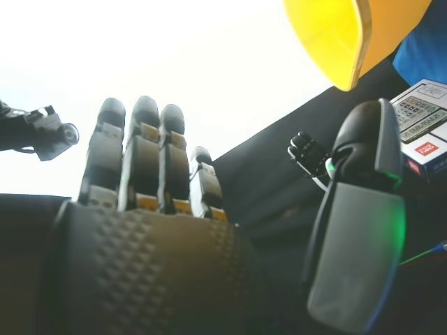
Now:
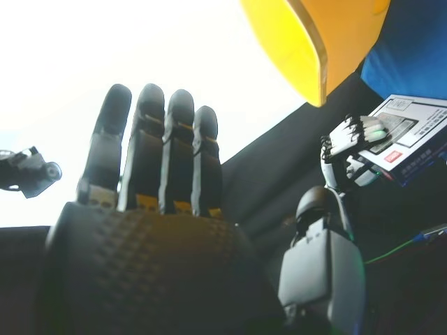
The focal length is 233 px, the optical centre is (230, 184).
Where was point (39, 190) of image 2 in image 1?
[55, 154]
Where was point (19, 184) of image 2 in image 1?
[33, 145]
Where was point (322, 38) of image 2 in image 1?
[370, 8]
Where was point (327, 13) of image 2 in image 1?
out of view
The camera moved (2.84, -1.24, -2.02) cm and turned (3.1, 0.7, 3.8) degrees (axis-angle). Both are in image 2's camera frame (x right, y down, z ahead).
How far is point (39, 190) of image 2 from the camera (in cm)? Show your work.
In image 1: (55, 154)
Lens distortion: too large to triangulate
Depth: about 23.2 cm
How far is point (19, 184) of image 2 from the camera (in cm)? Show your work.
In image 1: (33, 145)
Lens distortion: too large to triangulate
Depth: about 22.3 cm
